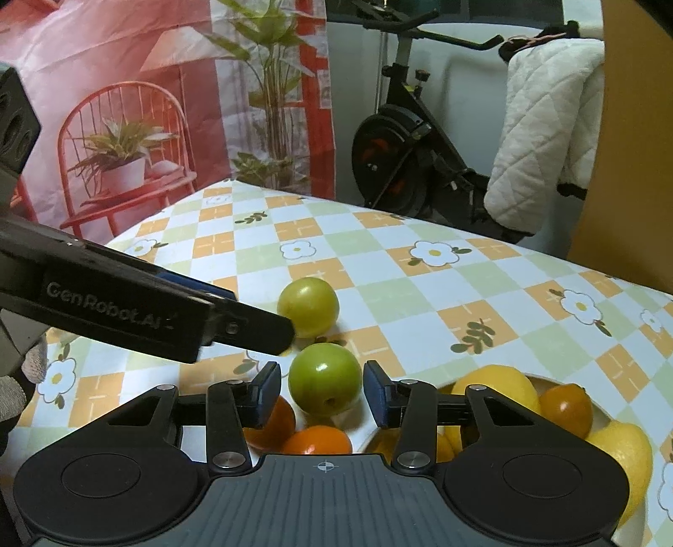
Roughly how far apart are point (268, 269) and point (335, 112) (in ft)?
4.15

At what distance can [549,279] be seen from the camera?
0.938 ft

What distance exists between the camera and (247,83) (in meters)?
0.77

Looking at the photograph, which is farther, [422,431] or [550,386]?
[550,386]

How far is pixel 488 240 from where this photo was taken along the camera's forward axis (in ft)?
1.17

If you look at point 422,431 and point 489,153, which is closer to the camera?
point 422,431

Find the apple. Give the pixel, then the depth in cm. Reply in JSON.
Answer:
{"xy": [325, 380], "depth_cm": 17.1}

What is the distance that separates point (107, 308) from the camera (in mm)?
71

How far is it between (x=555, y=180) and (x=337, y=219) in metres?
0.51

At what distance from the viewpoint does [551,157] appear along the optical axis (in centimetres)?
47.8

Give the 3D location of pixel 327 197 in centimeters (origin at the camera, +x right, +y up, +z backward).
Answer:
(1.0, 36.5, -113.8)

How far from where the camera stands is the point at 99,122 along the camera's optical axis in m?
0.60

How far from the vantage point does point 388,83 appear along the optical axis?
1.24m

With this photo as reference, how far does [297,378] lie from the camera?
0.18m

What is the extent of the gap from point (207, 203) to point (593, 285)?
582 millimetres

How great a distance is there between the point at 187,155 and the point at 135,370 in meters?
0.80

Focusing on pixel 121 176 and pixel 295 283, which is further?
pixel 121 176

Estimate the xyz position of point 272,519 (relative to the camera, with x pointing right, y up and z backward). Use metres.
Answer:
(-0.009, -0.037, -0.041)
